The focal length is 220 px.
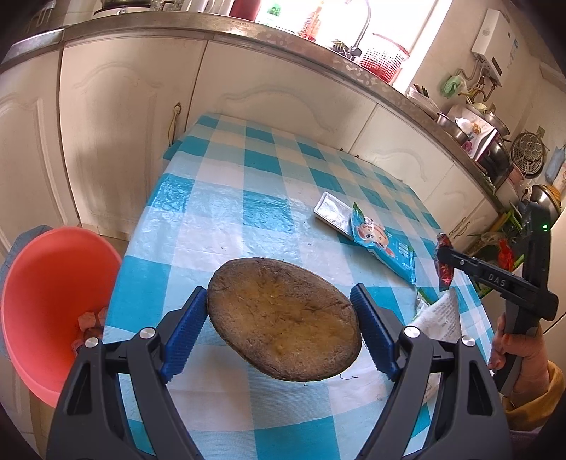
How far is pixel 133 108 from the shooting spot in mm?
354

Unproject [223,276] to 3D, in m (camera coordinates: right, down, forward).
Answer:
(-0.031, 0.025, 0.115)

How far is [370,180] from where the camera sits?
0.446 metres

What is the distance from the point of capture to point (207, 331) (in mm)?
124

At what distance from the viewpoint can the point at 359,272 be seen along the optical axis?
0.718 ft

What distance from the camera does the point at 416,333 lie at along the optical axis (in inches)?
2.66

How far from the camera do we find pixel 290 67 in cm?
35.2

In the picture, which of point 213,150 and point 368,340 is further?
point 213,150

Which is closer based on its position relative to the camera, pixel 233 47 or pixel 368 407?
pixel 368 407

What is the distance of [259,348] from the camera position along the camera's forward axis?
0.091 metres

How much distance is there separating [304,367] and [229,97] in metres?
0.474

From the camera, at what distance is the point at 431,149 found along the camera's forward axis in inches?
20.21

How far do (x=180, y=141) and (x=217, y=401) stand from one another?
1.613ft

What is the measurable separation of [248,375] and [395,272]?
208 millimetres

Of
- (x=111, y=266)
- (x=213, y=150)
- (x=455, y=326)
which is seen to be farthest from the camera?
(x=213, y=150)

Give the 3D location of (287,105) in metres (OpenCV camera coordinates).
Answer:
(0.018, -0.274, 0.418)

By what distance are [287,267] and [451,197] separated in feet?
2.925
